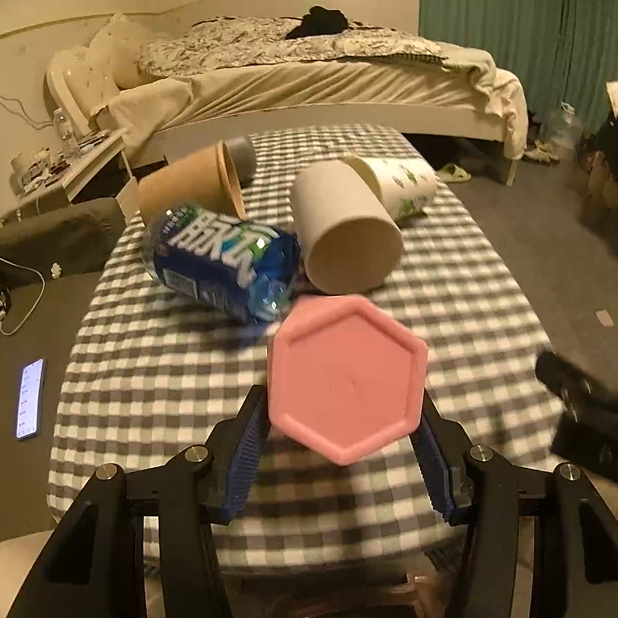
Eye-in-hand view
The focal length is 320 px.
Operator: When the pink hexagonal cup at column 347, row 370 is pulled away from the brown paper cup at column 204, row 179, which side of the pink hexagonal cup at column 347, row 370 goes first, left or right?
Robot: Right.
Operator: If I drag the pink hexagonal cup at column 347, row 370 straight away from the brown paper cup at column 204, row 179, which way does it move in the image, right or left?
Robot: Right.
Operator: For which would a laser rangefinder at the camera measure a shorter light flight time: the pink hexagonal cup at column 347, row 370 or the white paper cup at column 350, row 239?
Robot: The pink hexagonal cup.
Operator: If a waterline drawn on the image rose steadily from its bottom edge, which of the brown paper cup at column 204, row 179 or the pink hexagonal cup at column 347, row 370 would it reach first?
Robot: The pink hexagonal cup.
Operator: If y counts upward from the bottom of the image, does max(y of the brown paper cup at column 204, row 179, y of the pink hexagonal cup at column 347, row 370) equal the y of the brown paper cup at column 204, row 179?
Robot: Yes.
